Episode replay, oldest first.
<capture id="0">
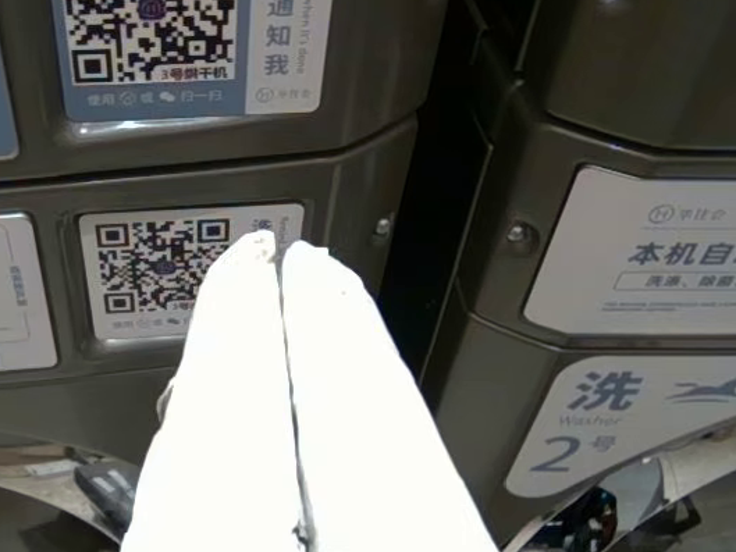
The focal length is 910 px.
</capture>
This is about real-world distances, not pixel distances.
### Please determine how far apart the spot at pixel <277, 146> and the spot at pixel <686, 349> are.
roughly 27.3 cm

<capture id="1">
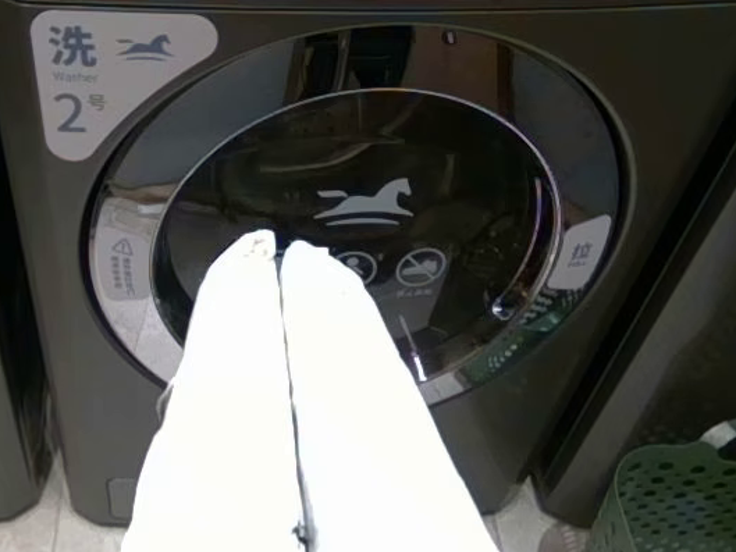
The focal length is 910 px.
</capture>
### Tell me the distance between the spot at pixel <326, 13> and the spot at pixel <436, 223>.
roughly 28.7 cm

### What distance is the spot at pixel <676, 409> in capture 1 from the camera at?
roughly 124.4 cm

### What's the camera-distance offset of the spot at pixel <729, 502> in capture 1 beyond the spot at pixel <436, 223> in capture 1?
roughly 33.4 cm

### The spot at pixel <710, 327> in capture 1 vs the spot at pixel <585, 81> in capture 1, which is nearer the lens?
the spot at pixel <585, 81> in capture 1

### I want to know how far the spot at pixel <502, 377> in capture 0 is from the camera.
roughly 55.2 cm

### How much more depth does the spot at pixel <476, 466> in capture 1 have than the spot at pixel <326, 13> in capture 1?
roughly 56.7 cm

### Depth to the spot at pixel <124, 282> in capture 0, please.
roughly 42.4 cm

